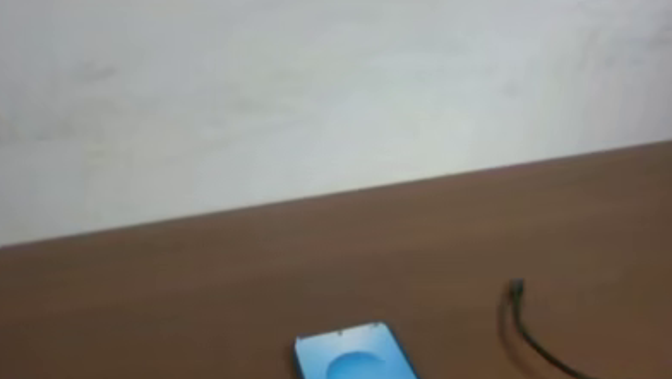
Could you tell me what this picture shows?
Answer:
A brown tabletop against a pale wall holds a flat, phone-like object with a light blue face and a dark cable at the lower right.
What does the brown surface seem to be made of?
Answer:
It looks like wood or a wood-like laminate.
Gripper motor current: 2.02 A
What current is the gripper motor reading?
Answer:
The gripper motor current reads 2.02 A.
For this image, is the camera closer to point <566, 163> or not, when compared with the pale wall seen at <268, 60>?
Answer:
No.
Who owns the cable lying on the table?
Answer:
Can't tell from the photo.
